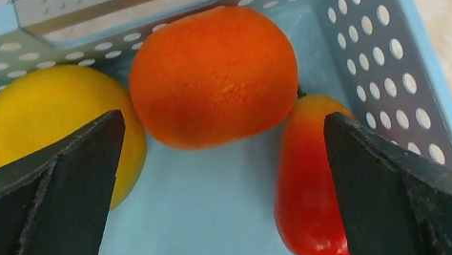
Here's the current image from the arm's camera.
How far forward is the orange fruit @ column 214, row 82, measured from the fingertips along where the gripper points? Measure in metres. 0.01 m along the approach axis.
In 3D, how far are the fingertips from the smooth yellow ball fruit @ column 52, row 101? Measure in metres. The smooth yellow ball fruit @ column 52, row 101 is 0.08 m away.
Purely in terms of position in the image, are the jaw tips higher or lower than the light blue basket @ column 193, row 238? The jaw tips are higher in the image.
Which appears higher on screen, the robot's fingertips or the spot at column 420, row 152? In the image, the robot's fingertips appear higher than the spot at column 420, row 152.
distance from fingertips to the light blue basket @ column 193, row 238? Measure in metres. Distance is 0.09 m.
